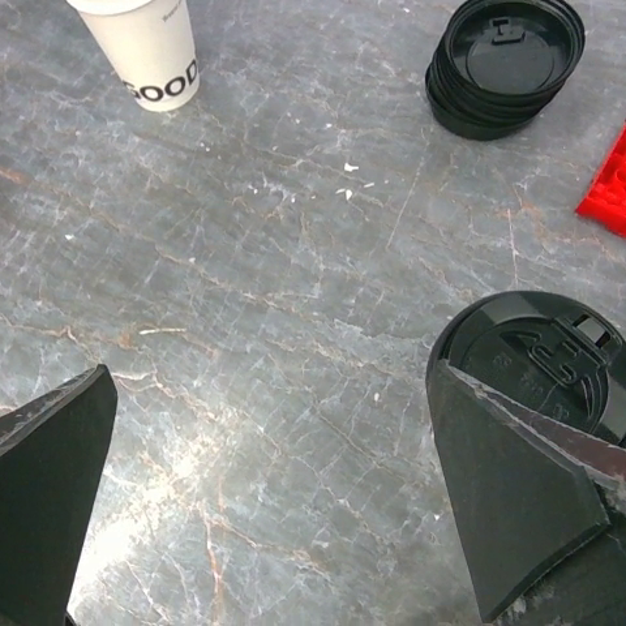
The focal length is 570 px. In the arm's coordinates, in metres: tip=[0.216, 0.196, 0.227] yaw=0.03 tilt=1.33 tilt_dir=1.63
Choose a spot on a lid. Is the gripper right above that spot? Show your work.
Lid: at (526, 339)
Going straight down, the gripper lands at: (316, 492)
Gap right in the image ≈ 0.101 m
Gap up in the image ≈ 0.048 m
Image right, in the arm's axes = (cos(yaw), sin(yaw)) = (cos(0.03), sin(0.03)) = (1.000, 0.030)
Image up, in the arm's axes = (-sin(yaw), cos(yaw)) = (-0.030, 1.000)
Move = gap right × image right + gap up × image up = 0.101 × (1.000, 0.030) + 0.048 × (-0.030, 1.000) = (0.100, 0.051) m
Target = tip + move = (0.216, 0.196) + (0.100, 0.051) = (0.316, 0.247) m
Length of the move = √(0.100² + 0.051²) = 0.112 m
Lined up (within 0.02 m)? 0.112 ≥ 0.02, so no
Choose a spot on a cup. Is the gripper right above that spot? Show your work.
Cup: at (142, 33)
Going straight down, the gripper lands at: (316, 492)
Gap right in the image ≈ -0.112 m
Gap up in the image ≈ 0.310 m
Image right, in the arm's axes = (cos(yaw), sin(yaw)) = (cos(0.03), sin(0.03)) = (1.000, 0.030)
Image up, in the arm's axes = (-sin(yaw), cos(yaw)) = (-0.030, 1.000)
Move = gap right × image right + gap up × image up = -0.112 × (1.000, 0.030) + 0.310 × (-0.030, 1.000) = (-0.121, 0.307) m
Target = tip + move = (0.216, 0.196) + (-0.121, 0.307) = (0.095, 0.503) m
Length of the move = √((-0.121)² + 0.307²) = 0.330 m
Lined up (within 0.02 m)? 0.330 ≥ 0.02, so no
